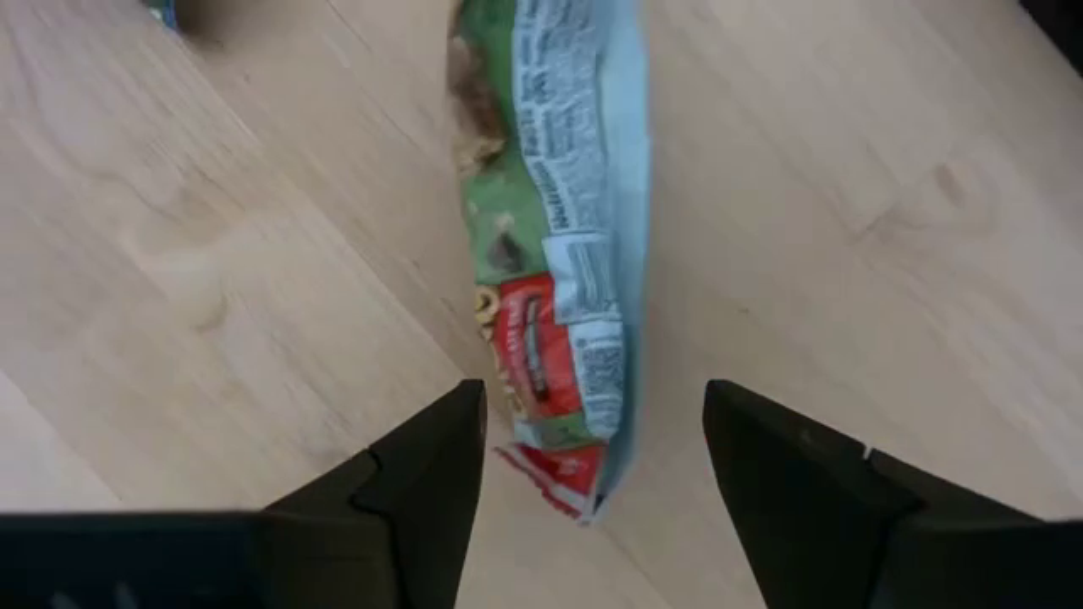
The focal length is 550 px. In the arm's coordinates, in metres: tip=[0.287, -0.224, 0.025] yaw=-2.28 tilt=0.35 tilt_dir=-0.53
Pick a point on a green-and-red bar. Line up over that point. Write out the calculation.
Green-and-red bar: pixel (550, 254)
Going straight down, the gripper lands at: (595, 399)
Offset right in the image ≈ -0.008 m
Offset up in the image ≈ 0.028 m
Image right, in the arm's axes = (cos(yaw), sin(yaw)) = (cos(-2.28), sin(-2.28)) = (-0.651, -0.759)
Image up, in the arm's axes = (-sin(yaw), cos(yaw)) = (0.759, -0.651)
Move = offset right * image right + offset up * image up = -0.008 * (-0.651, -0.759) + 0.028 * (0.759, -0.651) = (0.026, -0.012) m
Goal = tip + move = (0.287, -0.224) + (0.026, -0.012) = (0.313, -0.236) m
Distance to move = sqrt(0.026^2 + (-0.012)^2) = 0.029 m
Already lined up (within 0.02 m)? 0.029 >= 0.02, so no
